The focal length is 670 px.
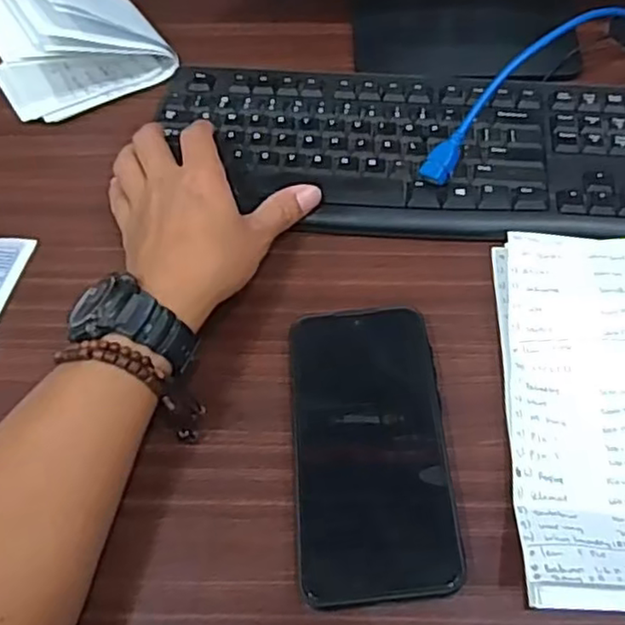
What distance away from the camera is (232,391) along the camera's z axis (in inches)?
15.60

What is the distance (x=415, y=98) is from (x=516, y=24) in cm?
18.1

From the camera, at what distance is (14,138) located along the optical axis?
53.6 cm

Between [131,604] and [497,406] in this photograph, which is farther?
[497,406]

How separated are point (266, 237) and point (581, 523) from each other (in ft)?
0.785

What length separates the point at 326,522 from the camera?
0.336 metres

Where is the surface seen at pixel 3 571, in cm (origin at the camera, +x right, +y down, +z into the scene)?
(-12.4, 10.4, 28.2)

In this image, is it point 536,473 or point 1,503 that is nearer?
point 1,503

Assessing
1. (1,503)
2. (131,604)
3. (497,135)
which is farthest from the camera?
(497,135)

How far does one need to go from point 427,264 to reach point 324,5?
0.327m

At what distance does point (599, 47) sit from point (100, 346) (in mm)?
475

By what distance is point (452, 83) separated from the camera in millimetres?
505

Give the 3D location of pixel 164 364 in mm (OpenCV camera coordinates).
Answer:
(-75, 26, 348)

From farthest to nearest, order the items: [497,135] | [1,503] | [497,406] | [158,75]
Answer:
[158,75], [497,135], [497,406], [1,503]

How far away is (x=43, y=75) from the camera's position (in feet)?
1.864

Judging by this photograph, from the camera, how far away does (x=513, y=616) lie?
315 millimetres

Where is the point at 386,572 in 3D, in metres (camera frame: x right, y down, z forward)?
(0.036, 0.126, 0.324)

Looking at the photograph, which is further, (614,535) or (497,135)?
(497,135)

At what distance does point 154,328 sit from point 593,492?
0.786ft

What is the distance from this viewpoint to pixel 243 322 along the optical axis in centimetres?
42.4

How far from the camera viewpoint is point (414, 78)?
1.672ft

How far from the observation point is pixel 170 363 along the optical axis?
35.3 cm

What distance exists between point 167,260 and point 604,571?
0.266m
